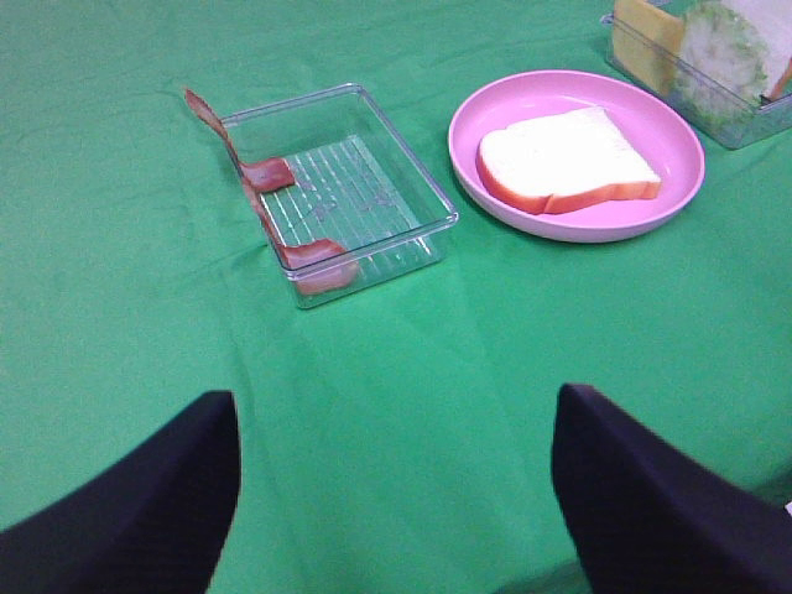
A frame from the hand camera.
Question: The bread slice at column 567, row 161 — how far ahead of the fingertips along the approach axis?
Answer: 403 millimetres

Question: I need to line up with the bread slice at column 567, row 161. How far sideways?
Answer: right: 150 millimetres

